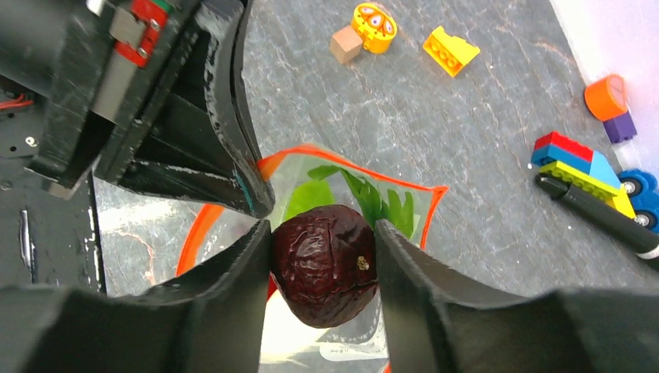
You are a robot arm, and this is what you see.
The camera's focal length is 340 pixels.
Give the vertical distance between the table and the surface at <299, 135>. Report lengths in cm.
It's 0.0 centimeters up.
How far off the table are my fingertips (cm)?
The drop is 25.3 centimeters.
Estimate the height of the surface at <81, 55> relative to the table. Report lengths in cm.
Its height is 30.7 centimeters.
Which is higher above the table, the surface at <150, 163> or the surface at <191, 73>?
It's the surface at <191, 73>.
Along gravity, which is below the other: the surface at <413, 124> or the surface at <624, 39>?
The surface at <413, 124> is lower.
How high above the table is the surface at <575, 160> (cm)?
Its height is 3.3 centimeters.
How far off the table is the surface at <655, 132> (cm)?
Its height is 3.2 centimeters.
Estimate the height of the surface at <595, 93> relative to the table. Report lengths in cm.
Its height is 1.8 centimeters.
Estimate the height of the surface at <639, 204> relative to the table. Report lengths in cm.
It's 1.7 centimeters up.
